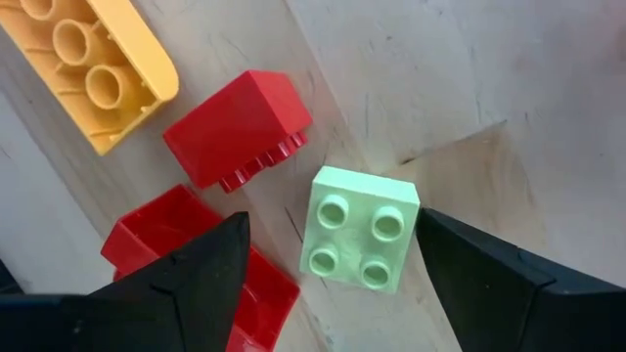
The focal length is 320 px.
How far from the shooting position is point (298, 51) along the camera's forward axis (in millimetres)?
104

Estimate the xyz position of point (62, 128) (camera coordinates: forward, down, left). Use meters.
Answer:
(0.132, -0.020, 0.104)

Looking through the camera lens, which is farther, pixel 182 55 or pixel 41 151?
pixel 41 151

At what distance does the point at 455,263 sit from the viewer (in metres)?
0.090

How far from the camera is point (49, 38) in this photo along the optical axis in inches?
3.91

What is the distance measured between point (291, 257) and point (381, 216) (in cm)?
4.7

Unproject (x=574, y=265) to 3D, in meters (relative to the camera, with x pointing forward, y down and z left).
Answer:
(0.103, 0.029, -0.086)

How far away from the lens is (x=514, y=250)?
0.077 m

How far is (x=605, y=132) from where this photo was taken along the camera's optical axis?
91 millimetres

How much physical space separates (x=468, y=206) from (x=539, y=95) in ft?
0.129

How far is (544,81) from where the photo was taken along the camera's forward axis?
0.300 feet

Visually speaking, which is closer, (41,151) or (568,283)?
(568,283)

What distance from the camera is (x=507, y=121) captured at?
9.6cm

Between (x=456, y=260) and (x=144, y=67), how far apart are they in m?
0.107

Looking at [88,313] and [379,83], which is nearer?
[88,313]

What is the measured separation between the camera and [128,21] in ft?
0.326

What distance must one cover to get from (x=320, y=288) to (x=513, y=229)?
7.2 centimetres

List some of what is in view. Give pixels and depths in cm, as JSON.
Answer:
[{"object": "worktop", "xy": [509, 67], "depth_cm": 9.2}, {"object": "pale green brick", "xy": [357, 241], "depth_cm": 9.6}, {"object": "red bricks", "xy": [240, 129], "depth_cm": 8.2}]
